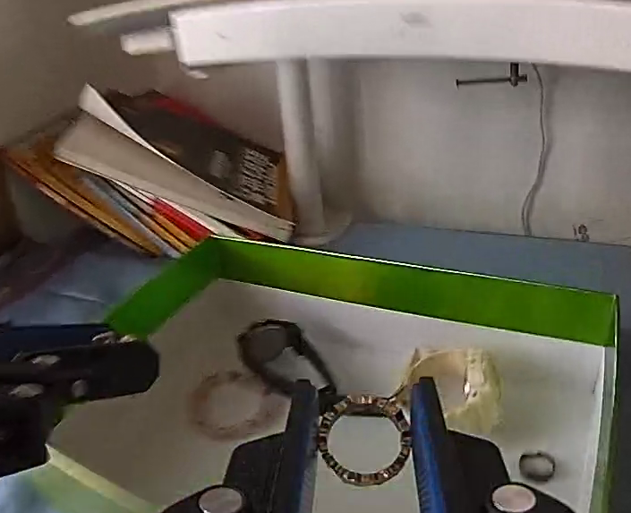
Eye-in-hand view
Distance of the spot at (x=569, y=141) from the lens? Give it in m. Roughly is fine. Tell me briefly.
Depth: 0.46 metres.
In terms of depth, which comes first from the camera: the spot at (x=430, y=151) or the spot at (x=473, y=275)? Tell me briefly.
The spot at (x=473, y=275), I think.
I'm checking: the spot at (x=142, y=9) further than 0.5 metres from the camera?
No.
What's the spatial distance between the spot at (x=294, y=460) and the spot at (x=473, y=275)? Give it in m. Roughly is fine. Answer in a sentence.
I'd say 0.23 metres.
